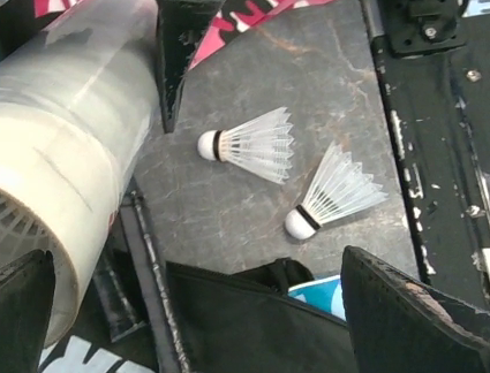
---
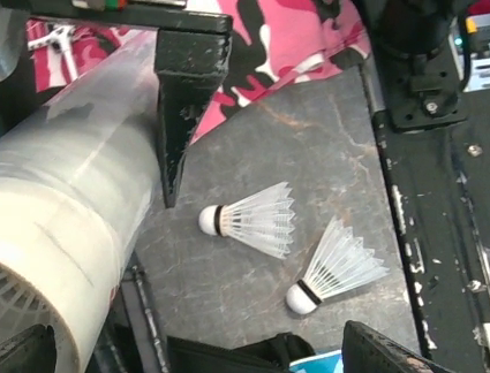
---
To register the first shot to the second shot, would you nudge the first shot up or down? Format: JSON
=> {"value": "down"}
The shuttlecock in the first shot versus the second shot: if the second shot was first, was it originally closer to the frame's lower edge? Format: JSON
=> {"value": "yes"}
